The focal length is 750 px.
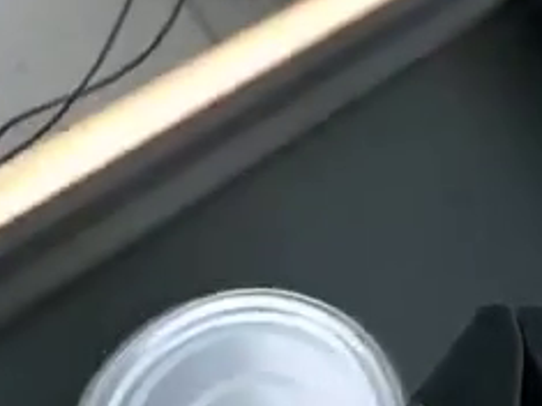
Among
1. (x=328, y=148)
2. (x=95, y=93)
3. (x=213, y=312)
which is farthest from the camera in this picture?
(x=95, y=93)

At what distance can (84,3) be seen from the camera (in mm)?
1029

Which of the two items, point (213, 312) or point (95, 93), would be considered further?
point (95, 93)

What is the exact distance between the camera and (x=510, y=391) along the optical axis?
74 millimetres

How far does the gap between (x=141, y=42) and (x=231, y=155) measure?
84.9 cm

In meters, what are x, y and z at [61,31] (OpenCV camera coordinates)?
(-0.251, -0.213, 1.017)

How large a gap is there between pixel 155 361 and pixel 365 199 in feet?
0.292

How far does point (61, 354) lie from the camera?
0.216 metres

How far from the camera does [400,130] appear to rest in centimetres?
25.4

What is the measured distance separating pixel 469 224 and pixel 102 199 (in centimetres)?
12.1

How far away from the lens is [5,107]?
985 millimetres

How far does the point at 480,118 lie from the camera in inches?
10.37

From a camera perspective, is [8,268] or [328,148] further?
[328,148]

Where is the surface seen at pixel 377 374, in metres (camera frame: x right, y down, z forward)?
(0.030, 0.048, 0.206)

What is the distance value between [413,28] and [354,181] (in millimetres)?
53

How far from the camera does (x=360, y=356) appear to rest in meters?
0.206

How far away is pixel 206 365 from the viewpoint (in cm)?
19.5

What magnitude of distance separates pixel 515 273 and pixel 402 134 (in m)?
0.065

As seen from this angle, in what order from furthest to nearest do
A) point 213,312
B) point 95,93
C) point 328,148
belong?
1. point 95,93
2. point 328,148
3. point 213,312

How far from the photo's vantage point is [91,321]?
0.718 ft

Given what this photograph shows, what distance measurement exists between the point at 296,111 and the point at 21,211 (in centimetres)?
7.8

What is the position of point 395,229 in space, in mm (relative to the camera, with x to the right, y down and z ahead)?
(42, 9, 248)

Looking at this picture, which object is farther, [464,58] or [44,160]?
[464,58]
